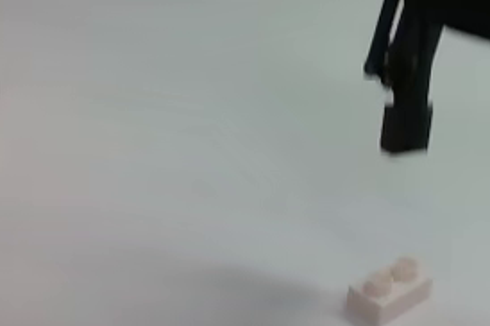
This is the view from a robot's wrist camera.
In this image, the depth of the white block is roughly 39 cm.
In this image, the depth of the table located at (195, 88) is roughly 55 cm.
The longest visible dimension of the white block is 3 cm.
